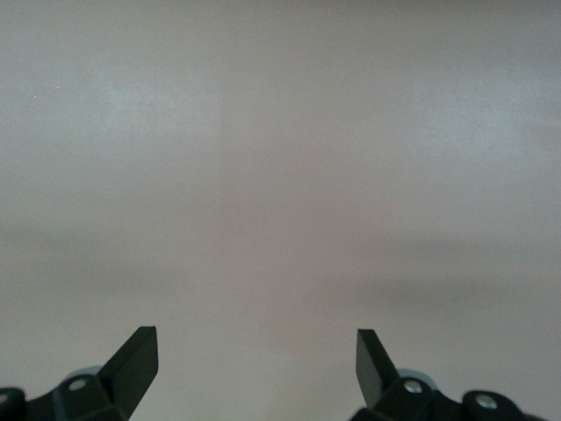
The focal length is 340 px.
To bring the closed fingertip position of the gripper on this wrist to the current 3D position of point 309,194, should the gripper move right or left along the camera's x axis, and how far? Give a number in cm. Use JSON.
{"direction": "right", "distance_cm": 5.4}

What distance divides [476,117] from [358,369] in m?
0.505

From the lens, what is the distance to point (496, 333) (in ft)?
1.873

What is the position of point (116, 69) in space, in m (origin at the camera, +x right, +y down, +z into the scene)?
(-0.256, -0.219, 0.518)

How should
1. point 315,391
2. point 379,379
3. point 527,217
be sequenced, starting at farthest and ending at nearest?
point 315,391
point 527,217
point 379,379

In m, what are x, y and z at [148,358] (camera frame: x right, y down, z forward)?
(-0.056, 0.061, 0.141)

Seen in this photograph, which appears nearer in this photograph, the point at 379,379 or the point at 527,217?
the point at 379,379

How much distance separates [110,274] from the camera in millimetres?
571

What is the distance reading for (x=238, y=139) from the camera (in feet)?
1.741

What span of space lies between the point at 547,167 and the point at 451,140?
15.7 centimetres

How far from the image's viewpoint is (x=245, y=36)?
0.506 m

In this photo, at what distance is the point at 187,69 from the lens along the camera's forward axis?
1.692 ft

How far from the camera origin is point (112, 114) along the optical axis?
0.529 m

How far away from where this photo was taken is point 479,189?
53.4cm

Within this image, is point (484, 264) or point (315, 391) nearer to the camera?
point (484, 264)

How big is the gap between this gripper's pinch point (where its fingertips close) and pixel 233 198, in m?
0.396

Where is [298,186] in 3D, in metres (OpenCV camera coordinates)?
(0.025, -0.040, 0.540)

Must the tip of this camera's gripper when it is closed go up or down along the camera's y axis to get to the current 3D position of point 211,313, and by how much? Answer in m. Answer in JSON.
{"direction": "down", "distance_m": 0.113}

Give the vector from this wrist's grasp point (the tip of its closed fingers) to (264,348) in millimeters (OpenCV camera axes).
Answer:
(-21, 177, 421)

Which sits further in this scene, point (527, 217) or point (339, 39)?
point (527, 217)

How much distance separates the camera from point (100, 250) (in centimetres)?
56.5

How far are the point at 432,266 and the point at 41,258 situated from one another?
65.5cm

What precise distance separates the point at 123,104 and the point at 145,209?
167 mm

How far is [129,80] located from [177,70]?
7.7 cm

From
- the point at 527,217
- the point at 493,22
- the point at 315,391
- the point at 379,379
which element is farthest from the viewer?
the point at 315,391

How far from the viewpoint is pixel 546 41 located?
1.633ft

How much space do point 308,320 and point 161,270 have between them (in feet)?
0.854
